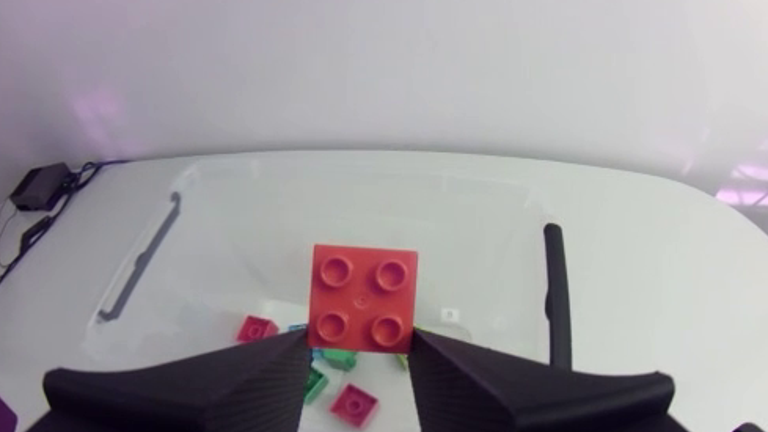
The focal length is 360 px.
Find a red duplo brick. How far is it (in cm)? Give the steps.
Location: (365, 297)
Edges: (309, 295), (415, 302)
Size in the image = sqrt((415 - 309)^2 + (302 - 295)^2) = 106 px
Actual size ≈ 3.1 cm
Depth = focal length * actual size / size in the image = 360 * 3.1 / 106 = 10.5 cm
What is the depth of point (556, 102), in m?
0.423
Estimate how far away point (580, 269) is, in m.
0.362
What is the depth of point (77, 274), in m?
0.460
